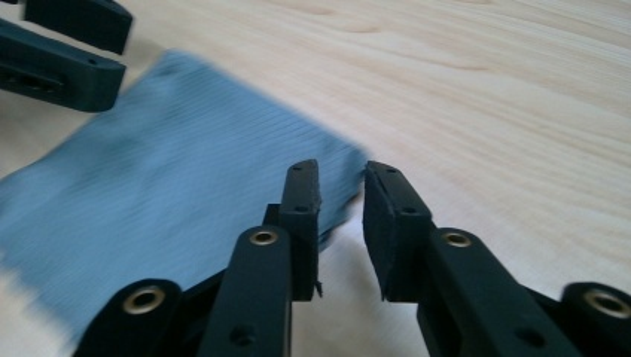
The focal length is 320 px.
- Pixel x=78, y=216 is how far from the camera?
- 5.3 inches
- Estimate the distance between the camera and pixel x=46, y=173.
- 5.8 inches
- How far does the camera sit from pixel x=213, y=235?
- 5.0 inches
- Let me know the depth of pixel x=450, y=115.
- 6.1 inches
- Which one is less deep in the scene, pixel x=628, y=225 or pixel x=506, y=115?
- pixel x=628, y=225
